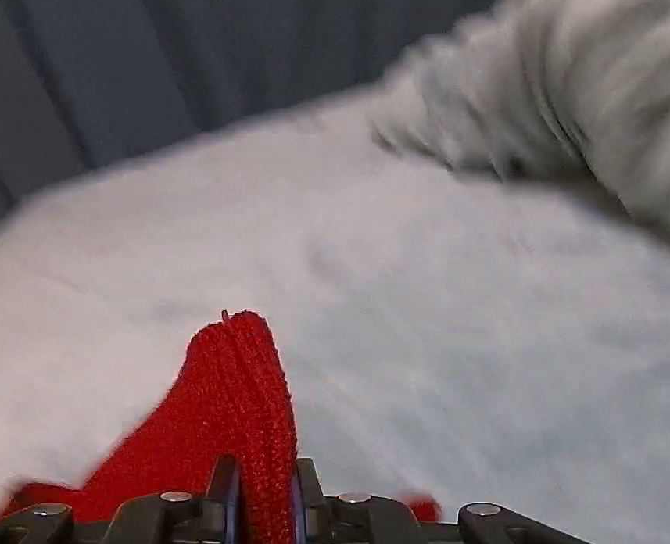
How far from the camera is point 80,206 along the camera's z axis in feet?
3.727

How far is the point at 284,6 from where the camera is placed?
3.833ft

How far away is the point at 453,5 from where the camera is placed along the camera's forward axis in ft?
3.853

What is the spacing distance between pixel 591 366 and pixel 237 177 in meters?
0.753

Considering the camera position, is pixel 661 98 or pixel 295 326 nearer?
pixel 661 98

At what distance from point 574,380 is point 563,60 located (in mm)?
321

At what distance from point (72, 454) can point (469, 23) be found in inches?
45.54

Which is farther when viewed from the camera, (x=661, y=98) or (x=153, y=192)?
(x=153, y=192)

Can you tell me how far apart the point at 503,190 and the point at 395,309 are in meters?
0.262

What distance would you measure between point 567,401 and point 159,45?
112.9 centimetres

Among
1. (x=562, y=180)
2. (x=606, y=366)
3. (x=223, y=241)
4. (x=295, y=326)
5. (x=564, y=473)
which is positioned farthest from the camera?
(x=223, y=241)

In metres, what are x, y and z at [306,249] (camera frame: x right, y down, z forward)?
(-0.035, -0.027, 0.706)

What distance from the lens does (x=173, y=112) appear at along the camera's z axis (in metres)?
1.267

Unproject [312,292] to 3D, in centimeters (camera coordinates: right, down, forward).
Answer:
(-2.4, 2.2, 61.5)

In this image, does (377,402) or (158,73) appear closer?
(377,402)

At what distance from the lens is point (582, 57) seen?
504 millimetres

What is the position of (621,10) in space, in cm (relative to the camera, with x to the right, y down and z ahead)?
(26.0, -23.9, 44.2)

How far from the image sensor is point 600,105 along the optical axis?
51.2 cm

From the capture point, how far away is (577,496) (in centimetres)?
31.8

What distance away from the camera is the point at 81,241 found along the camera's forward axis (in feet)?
3.161

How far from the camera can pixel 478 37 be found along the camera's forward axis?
2.492 feet

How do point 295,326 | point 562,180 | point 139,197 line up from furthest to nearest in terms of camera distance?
point 139,197
point 562,180
point 295,326

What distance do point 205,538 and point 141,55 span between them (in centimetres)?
128.0
